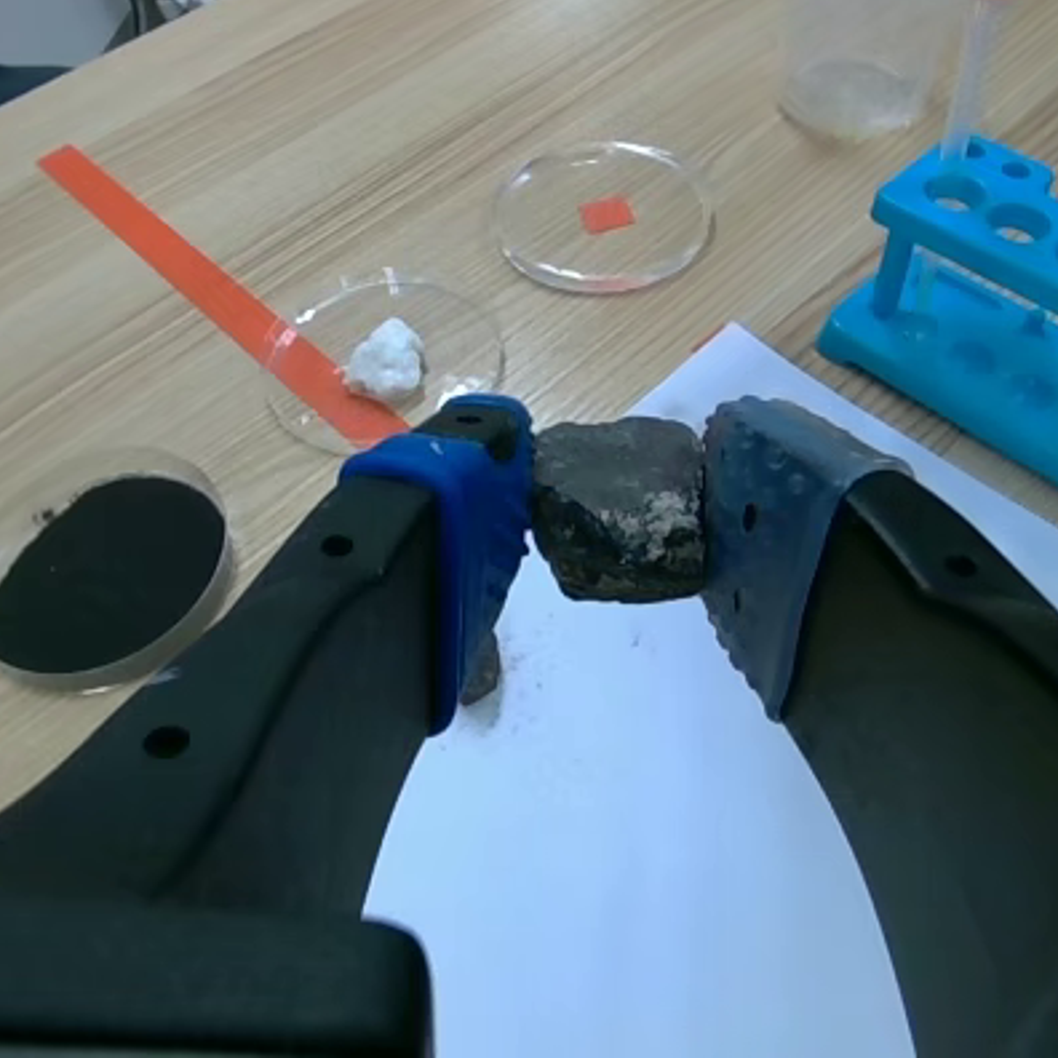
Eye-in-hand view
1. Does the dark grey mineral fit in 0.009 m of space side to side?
No.
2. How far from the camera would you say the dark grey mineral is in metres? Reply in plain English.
0.136 m, roughly.
